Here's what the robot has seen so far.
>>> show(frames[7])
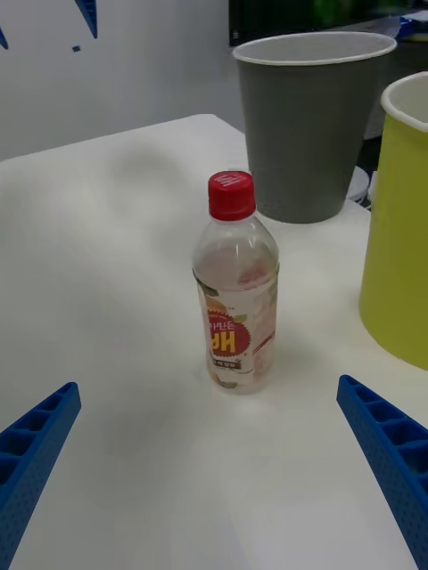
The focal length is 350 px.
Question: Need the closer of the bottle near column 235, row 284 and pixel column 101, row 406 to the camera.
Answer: bottle near column 235, row 284

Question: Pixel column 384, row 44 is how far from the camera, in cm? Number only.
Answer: 46.4

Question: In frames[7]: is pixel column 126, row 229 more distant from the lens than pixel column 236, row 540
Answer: Yes

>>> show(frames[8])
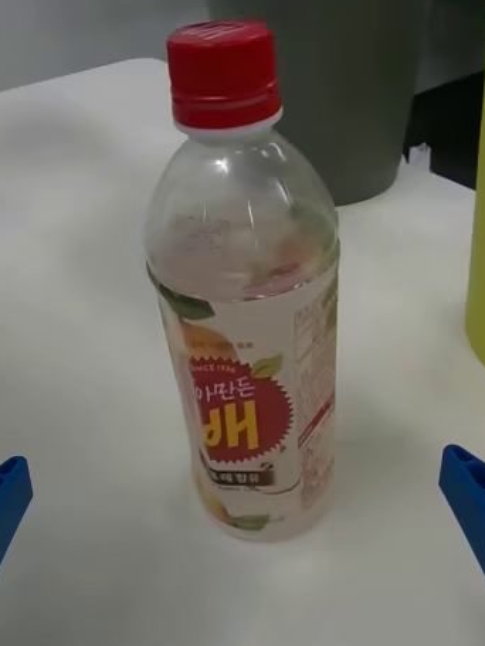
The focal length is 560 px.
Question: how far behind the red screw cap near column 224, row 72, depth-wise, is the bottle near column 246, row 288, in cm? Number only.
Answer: 2.5

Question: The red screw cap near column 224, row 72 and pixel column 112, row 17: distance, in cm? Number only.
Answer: 182.8

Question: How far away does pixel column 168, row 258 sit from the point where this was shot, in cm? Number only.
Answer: 17.3

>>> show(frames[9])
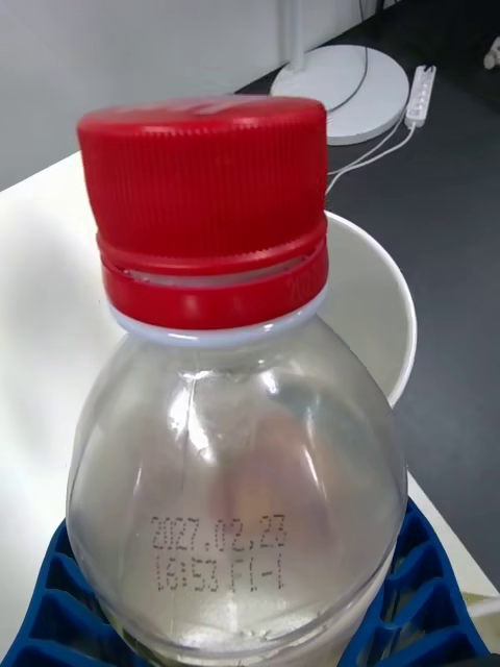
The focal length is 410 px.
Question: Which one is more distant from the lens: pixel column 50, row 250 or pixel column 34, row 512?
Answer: pixel column 50, row 250

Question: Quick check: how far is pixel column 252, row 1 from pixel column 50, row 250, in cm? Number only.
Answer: 151.5

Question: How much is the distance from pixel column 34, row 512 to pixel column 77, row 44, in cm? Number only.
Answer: 147.6

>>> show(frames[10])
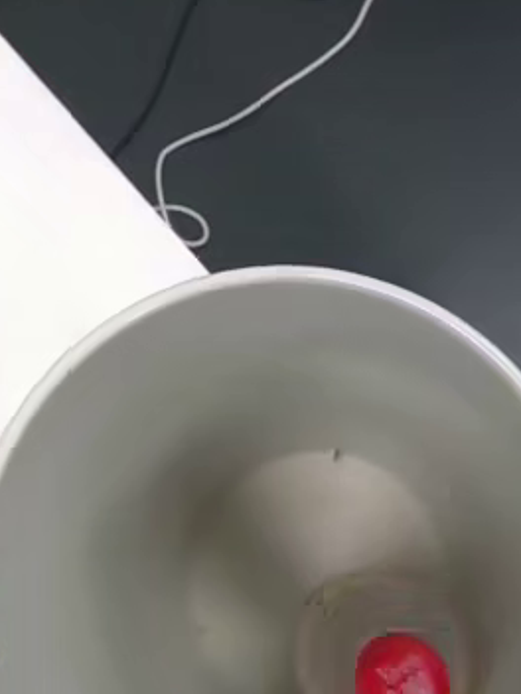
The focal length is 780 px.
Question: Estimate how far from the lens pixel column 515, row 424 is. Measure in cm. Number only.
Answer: 26.7

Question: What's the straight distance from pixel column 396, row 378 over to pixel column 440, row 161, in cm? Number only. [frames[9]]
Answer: 161.5

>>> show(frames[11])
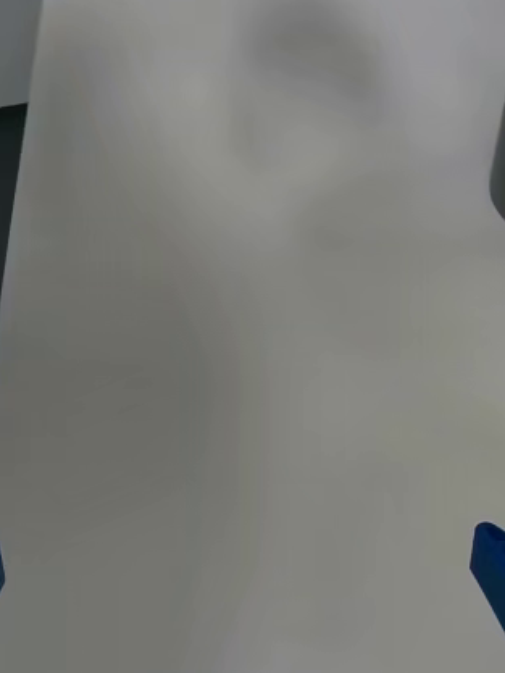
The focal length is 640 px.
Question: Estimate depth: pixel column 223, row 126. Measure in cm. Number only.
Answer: 67.5

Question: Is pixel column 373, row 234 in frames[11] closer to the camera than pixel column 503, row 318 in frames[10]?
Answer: Yes

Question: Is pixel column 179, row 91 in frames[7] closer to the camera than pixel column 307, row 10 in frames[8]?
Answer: No

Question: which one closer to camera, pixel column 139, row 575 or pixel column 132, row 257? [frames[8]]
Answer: pixel column 139, row 575

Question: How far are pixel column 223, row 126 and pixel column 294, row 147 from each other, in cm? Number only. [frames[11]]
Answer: 8.2

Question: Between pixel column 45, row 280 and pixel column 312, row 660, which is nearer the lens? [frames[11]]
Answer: pixel column 312, row 660

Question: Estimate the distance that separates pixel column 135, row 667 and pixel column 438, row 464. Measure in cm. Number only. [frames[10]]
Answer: 16.9

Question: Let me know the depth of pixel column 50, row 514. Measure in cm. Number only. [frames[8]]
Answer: 27.9

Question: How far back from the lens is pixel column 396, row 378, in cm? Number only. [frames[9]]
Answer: 27.0

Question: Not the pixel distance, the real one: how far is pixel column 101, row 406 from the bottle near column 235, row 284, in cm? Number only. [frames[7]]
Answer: 19.9

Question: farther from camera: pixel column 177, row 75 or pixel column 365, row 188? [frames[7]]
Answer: pixel column 365, row 188

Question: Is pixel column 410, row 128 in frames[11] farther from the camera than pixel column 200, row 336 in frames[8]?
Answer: Yes

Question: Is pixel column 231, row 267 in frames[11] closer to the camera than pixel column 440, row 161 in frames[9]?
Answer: Yes

